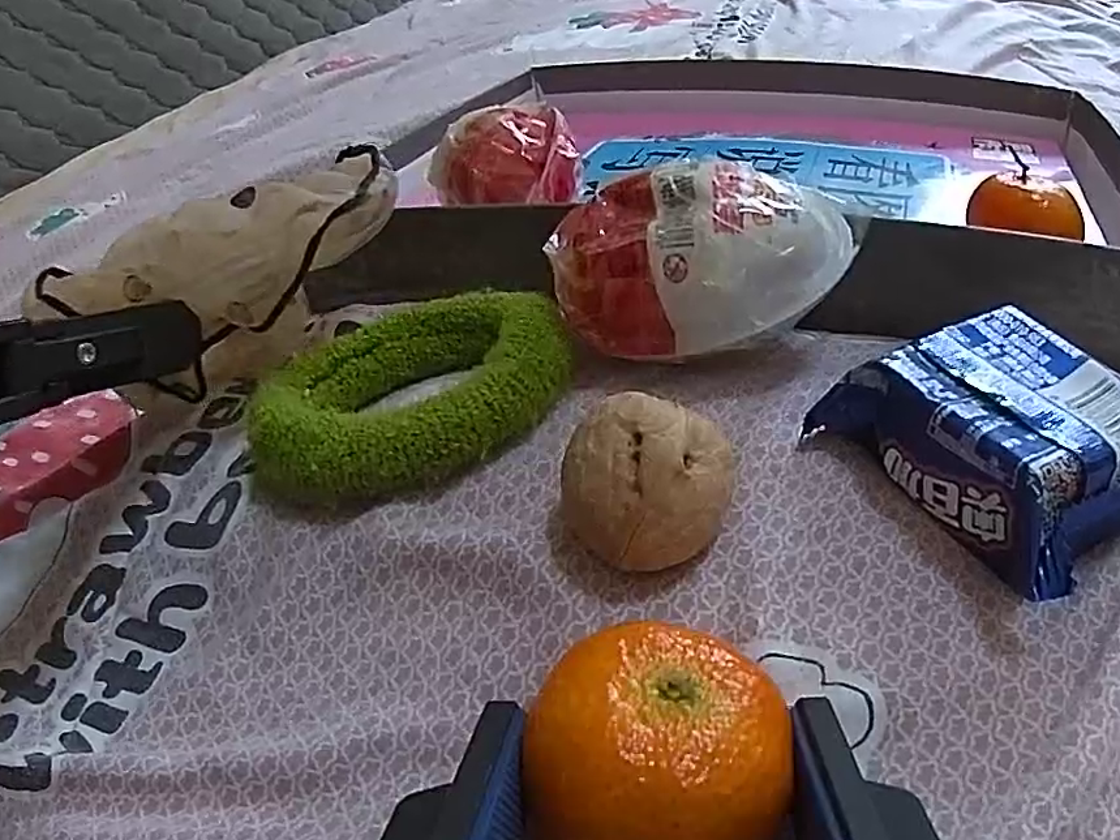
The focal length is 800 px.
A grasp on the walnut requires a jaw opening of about three centimetres.
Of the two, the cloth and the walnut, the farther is the cloth.
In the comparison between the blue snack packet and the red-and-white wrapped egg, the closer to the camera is the blue snack packet.
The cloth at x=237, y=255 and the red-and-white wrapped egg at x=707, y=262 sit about eleven centimetres from each other.
